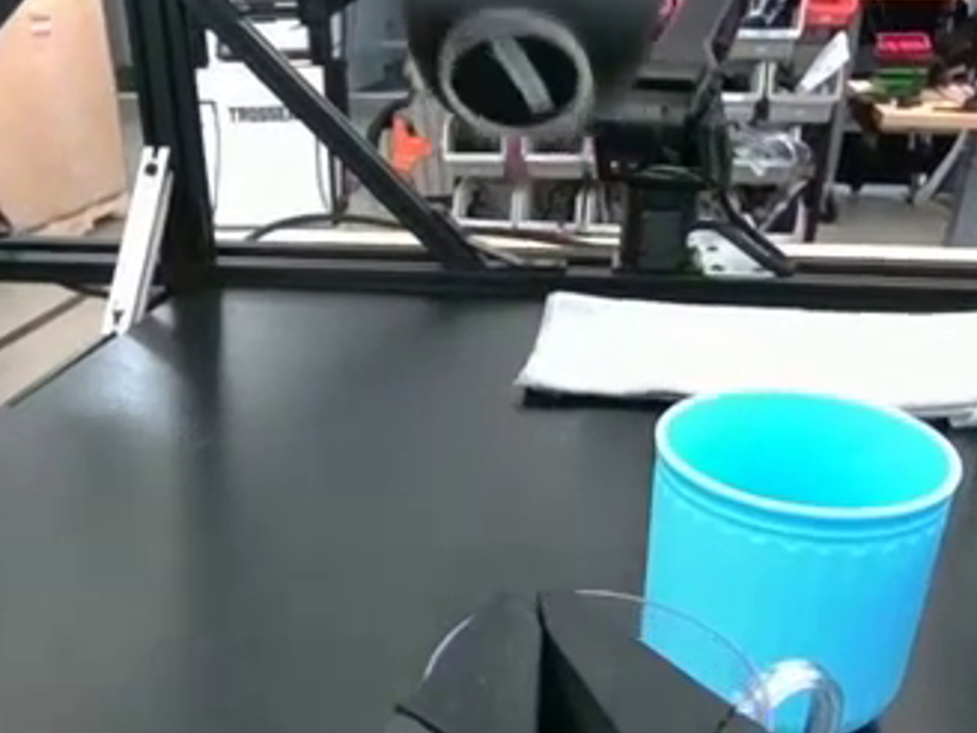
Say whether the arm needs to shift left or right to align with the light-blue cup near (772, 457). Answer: right
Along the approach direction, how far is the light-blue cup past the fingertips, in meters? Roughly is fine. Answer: 0.21 m
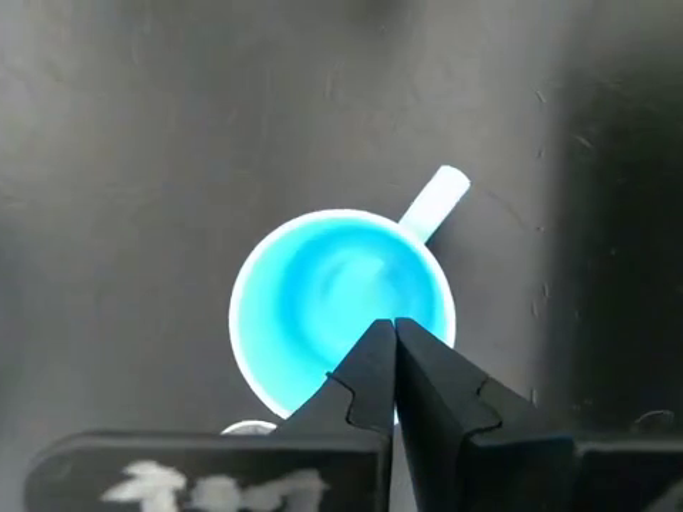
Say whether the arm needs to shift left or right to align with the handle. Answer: right
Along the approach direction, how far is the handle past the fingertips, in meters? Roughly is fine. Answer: 0.08 m
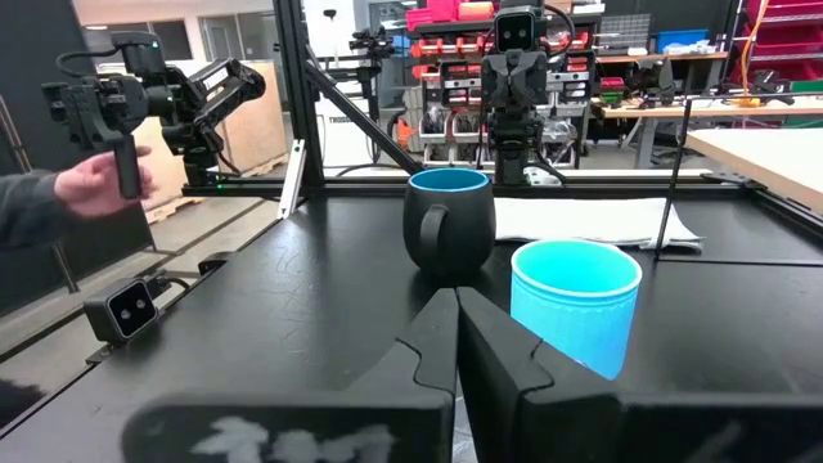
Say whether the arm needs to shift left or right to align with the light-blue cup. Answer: right
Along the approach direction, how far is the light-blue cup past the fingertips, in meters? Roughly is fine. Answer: 0.20 m
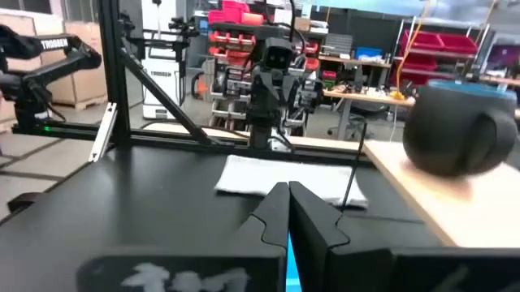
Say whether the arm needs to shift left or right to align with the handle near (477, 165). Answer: right
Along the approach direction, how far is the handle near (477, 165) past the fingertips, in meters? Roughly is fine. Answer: 0.16 m
